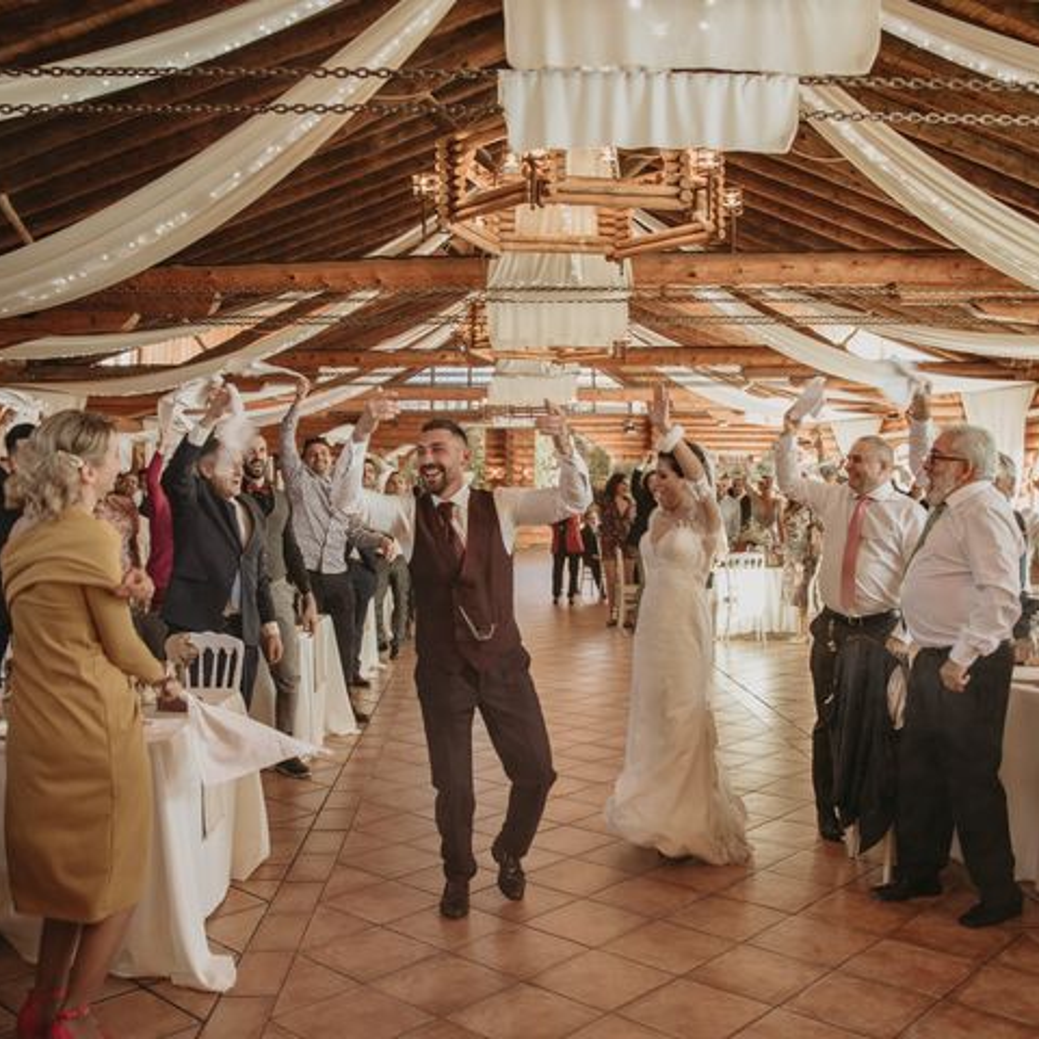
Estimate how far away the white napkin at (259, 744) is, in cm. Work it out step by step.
Opposite edges: (192, 750), (318, 750)
Real span ≈ 34.5 cm
Span in the image = 318 − 192 = 126 px
Focal length ≈ 1200 px
Depth = focal length × real span / span in the image = 1200 × 34.5 / 126 = 328.6 cm
